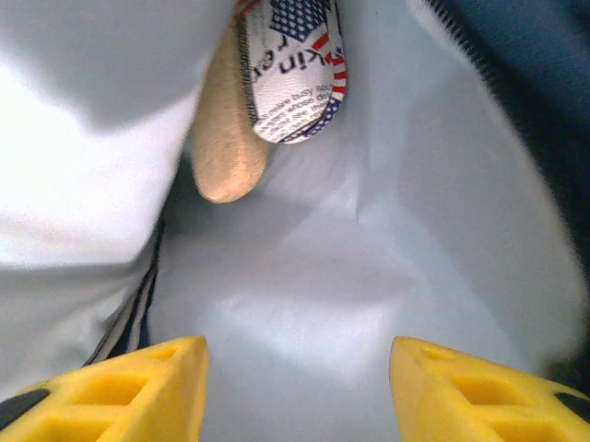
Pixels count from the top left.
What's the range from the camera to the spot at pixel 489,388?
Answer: It's 7.1 cm away.
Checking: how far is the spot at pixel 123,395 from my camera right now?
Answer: It's about 7.2 cm away.
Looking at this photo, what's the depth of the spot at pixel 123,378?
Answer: It's about 7.1 cm away.
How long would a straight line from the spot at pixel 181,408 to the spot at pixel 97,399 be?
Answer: The distance is about 1.6 cm.
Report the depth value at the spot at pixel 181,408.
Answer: Looks like 7.4 cm.
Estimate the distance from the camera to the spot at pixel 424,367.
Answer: Estimated at 7.3 cm.
